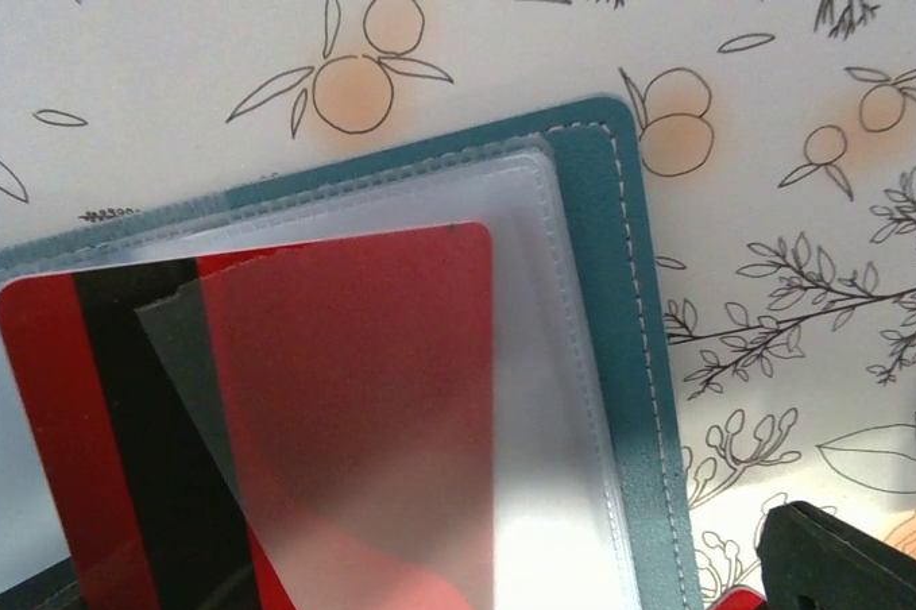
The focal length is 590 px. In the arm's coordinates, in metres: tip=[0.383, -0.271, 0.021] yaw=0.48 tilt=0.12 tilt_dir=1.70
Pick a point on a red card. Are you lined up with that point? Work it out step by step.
Red card: pixel (337, 327)
Spot straight below the gripper: (490, 498)
Error right in the picture ~ -0.022 m
Error up in the picture ~ 0.035 m
Picture right, in the arm's axes = (cos(yaw), sin(yaw)) = (cos(0.48), sin(0.48)) = (0.887, 0.462)
Picture up, in the arm's axes = (-sin(yaw), cos(yaw)) = (-0.462, 0.887)
Move = error right * picture right + error up * picture up = -0.022 * (0.887, 0.462) + 0.035 * (-0.462, 0.887) = (-0.036, 0.021) m
Goal = tip + move = (0.383, -0.271) + (-0.036, 0.021) = (0.347, -0.250) m
Distance to move = sqrt((-0.036)**2 + 0.021**2) = 0.042 m
Lined up (within 0.02 m)? 0.042 >= 0.02, so no
